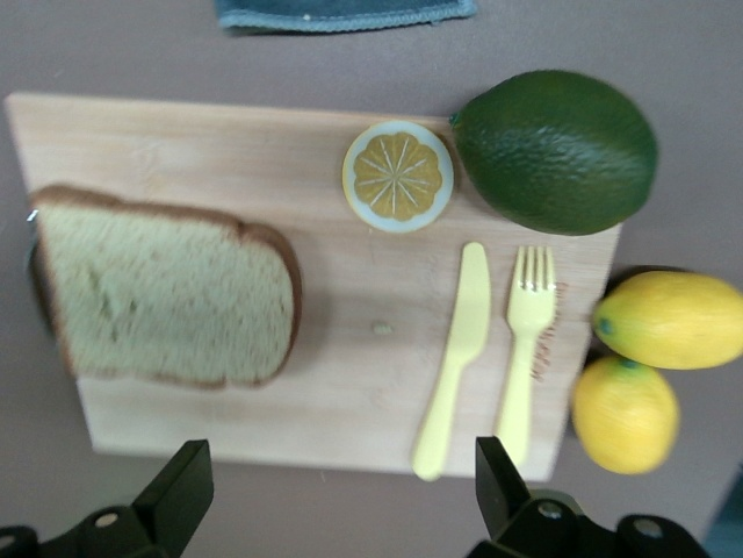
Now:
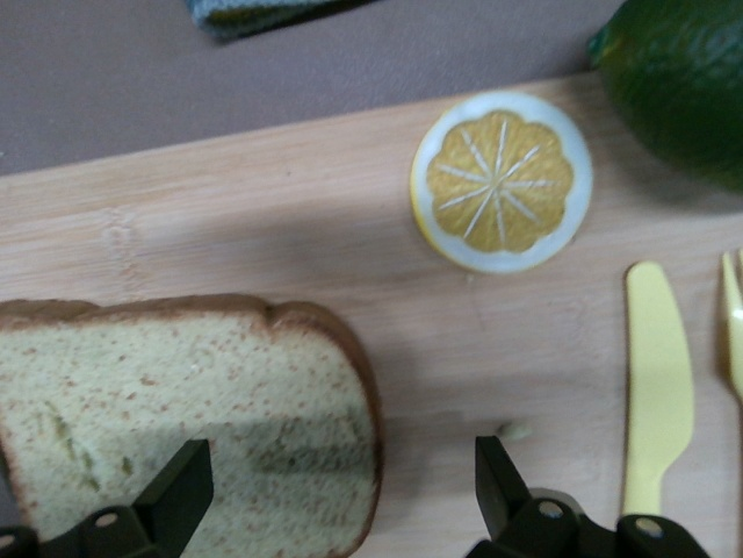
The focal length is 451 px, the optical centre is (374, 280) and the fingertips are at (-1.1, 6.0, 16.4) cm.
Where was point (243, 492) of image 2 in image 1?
[206, 334]
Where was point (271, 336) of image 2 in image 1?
[240, 243]
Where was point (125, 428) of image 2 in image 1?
[136, 283]
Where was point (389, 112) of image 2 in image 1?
[338, 116]
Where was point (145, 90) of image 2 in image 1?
[176, 56]
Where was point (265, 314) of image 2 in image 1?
[238, 229]
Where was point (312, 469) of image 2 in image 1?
[252, 328]
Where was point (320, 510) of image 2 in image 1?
[254, 353]
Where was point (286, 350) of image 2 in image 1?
[247, 253]
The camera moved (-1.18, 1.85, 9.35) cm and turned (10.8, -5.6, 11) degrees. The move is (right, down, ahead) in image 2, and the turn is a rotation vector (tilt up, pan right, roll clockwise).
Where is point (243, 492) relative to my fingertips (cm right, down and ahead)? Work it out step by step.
Same point in image 1: (206, 334)
Lens distortion: small
With the camera's turn undone = (206, 334) rotated by (-10.8, 5.6, -11) degrees = (269, 448)
Parallax in y = 448 - 492 = -44 px
Pixels from centre = 448 - 280 = 168 px
Depth = (focal length × move down - pixels from centre × move ahead) / parallax = (451 × 1.85 - 168 × 9.35) / (-44) = (834.35 - 1570.8) / (-44) = -736.45 / (-44) = 16.7 cm
Right of the camera = (x - centre x) × depth / focal length = (243 - 374) × 16.7 / 451 = -4.9 cm
Down from the camera = (y - centre y) × depth / focal length = (492 - 280) × 16.7 / 451 = 7.9 cm
From the fingertips = (right, down, depth) - fingertips = (-4.9, 7.9, 16.7) - (-1.1, 6.0, 16.4) = (-3.8, 1.9, 0.3) cm
Is that point where the fingertips would close? no
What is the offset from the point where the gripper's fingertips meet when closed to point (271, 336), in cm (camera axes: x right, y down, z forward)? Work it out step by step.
Same point in image 1: (240, 243)
Lens distortion: small
With the camera's turn undone = (240, 243) rotated by (-10.8, 5.6, -11) degrees = (289, 349)
Parallax in x = 289 - 271 = 18 px
Pixels from centre = 289 - 374 = -85 px
Depth = (focal length × move right - pixels from centre × move ahead) / parallax = (451 × (-1.18) - (-85) × 9.35) / 18 = (-532.18 - (-794.75)) / 18 = 262.57 / 18 = 14.6 cm
Right of the camera = (x - centre x) × depth / focal length = (271 - 374) × 14.6 / 451 = -3.3 cm
Down from the camera = (y - centre y) × depth / focal length = (336 - 280) × 14.6 / 451 = 1.8 cm
From the fingertips = (right, down, depth) - fingertips = (-3.3, 1.8, 14.6) - (-1.1, 6.0, 16.4) = (-2.2, -4.2, -1.8) cm
Is that point where the fingertips would close? no
